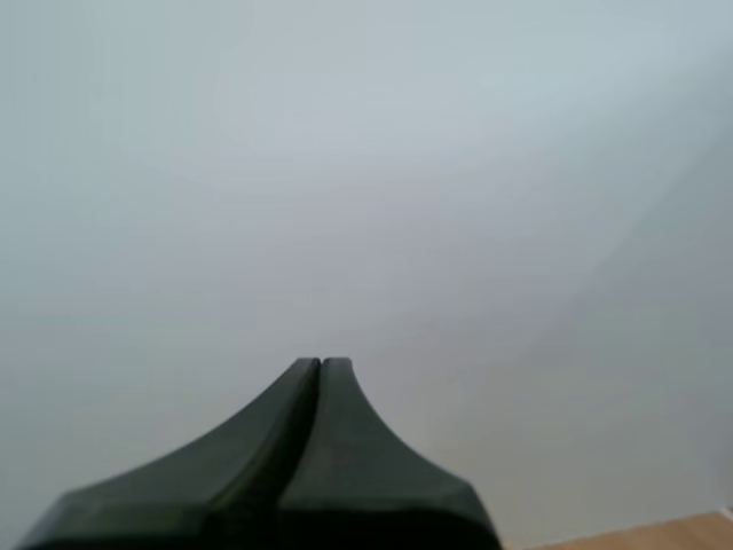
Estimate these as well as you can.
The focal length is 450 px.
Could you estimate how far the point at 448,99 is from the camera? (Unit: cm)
The point at 448,99 sits about 53.3 cm away.
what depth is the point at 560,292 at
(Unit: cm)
It's roughly 56.3 cm from the lens.
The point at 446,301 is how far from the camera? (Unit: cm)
I'd say 55.6 cm.
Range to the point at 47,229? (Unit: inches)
20.2 in from the camera.
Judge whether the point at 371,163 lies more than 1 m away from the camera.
no
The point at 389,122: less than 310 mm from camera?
no
